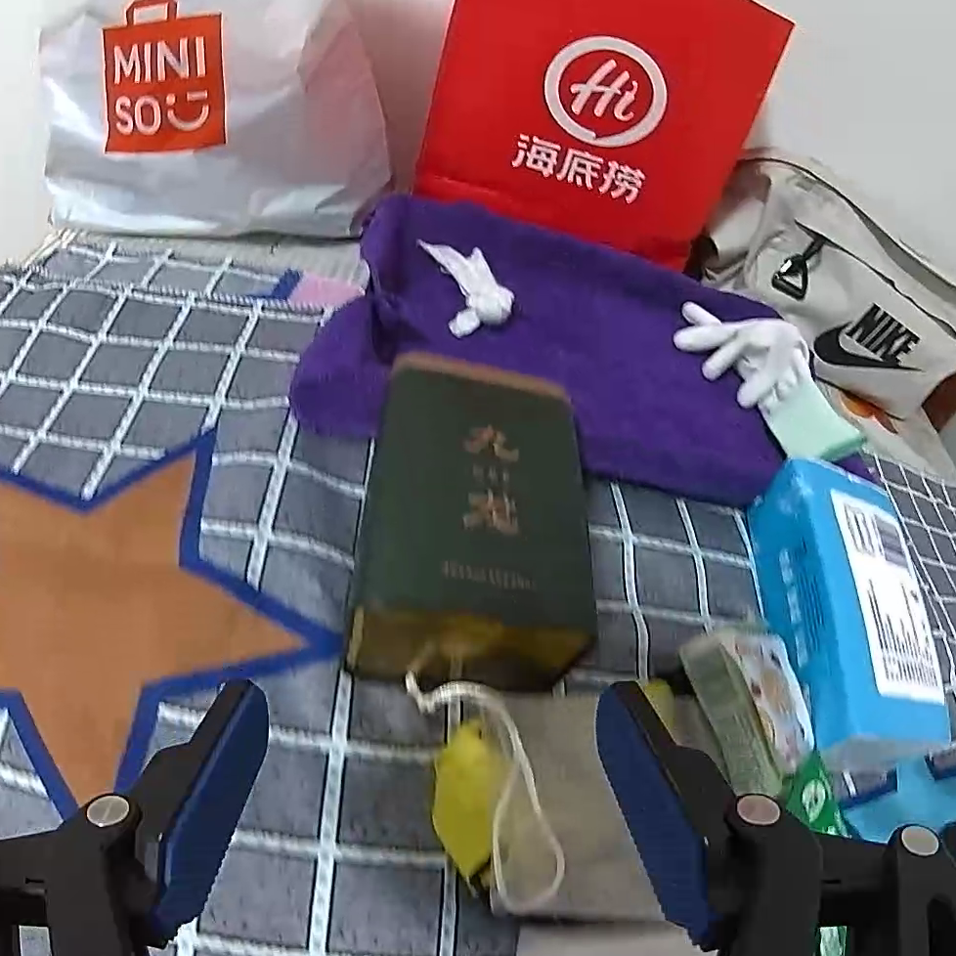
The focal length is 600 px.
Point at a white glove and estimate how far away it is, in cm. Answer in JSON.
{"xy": [745, 351], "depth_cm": 37.7}
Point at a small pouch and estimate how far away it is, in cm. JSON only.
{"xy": [540, 796], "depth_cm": 16.3}
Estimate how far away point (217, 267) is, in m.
0.341
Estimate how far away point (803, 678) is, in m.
0.237
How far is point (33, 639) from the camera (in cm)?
19.3
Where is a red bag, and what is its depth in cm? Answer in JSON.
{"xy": [597, 71], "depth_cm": 30.3}
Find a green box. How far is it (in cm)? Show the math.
Pixel: (475, 512)
Edge pixels: (361, 514), (587, 532)
Apparent size = √((587 − 361)² + (532 − 514)²) = 227 px
Actual size ≈ 7.8 cm
Depth = focal length × actual size ÷ apparent size = 600 × 7.8 ÷ 227 = 20.6 cm
